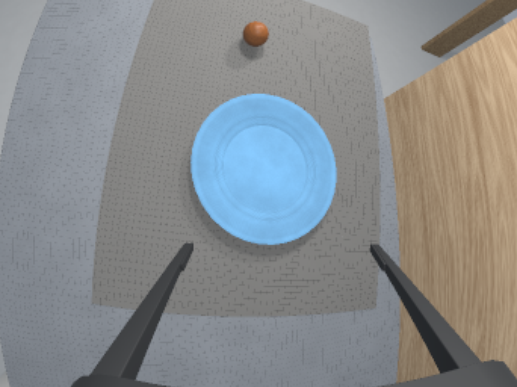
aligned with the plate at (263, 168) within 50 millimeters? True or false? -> True.
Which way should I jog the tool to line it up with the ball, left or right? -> left
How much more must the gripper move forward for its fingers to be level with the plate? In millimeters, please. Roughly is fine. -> 265
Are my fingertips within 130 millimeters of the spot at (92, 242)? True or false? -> False.
